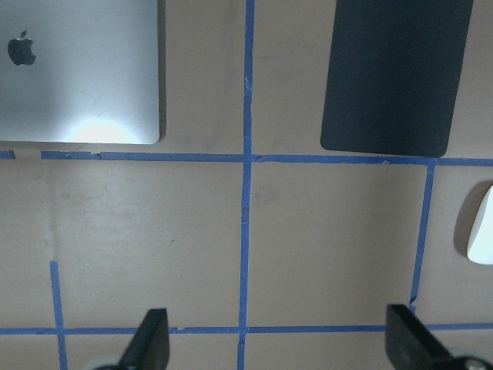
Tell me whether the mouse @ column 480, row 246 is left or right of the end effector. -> right
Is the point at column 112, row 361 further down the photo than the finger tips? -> yes
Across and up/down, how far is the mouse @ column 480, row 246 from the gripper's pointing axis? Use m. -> right 0.294, down 0.052
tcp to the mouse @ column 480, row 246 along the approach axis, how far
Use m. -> 0.305
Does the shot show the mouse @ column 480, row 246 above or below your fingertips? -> above
